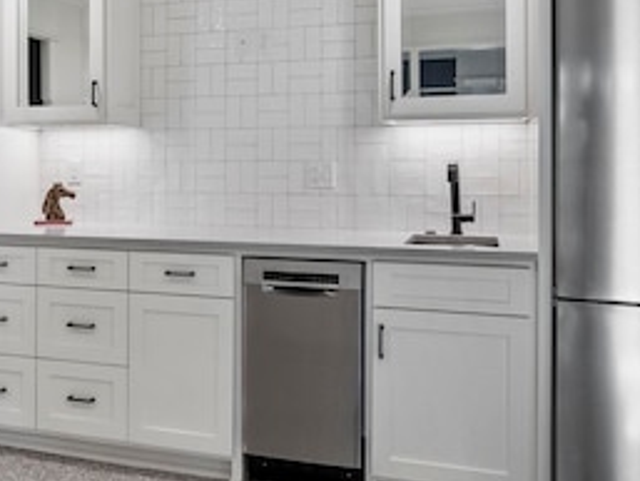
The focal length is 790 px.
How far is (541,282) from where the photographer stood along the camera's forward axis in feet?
9.33

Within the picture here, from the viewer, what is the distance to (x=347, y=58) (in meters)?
3.71

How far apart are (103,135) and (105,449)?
1.58 meters

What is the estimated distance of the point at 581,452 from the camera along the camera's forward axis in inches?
109

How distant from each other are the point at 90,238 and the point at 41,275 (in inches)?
12.6

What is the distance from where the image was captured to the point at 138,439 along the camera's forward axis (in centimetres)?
335

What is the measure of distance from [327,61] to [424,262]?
1230 mm

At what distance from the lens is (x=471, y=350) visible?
298 cm

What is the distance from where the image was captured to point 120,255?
3320mm

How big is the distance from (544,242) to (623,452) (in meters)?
0.71

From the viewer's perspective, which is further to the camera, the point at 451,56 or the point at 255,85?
the point at 255,85

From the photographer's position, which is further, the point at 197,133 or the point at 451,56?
the point at 197,133

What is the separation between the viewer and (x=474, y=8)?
3.18 m

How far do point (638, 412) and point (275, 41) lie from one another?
7.33 ft

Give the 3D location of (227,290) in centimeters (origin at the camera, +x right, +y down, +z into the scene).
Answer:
(-38, 20, 321)

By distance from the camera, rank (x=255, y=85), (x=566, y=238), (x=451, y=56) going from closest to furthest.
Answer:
(x=566, y=238)
(x=451, y=56)
(x=255, y=85)

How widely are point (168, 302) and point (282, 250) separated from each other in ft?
1.81

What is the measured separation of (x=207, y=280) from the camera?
10.6ft

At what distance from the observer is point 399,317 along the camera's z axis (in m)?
3.04

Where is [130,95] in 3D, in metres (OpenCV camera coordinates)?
(-0.95, -0.72, 3.85)

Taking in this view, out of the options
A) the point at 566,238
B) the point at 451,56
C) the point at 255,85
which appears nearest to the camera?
the point at 566,238

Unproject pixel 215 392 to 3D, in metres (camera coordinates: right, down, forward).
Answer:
(-0.44, 0.61, 3.25)

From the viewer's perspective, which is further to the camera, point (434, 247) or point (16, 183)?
point (16, 183)
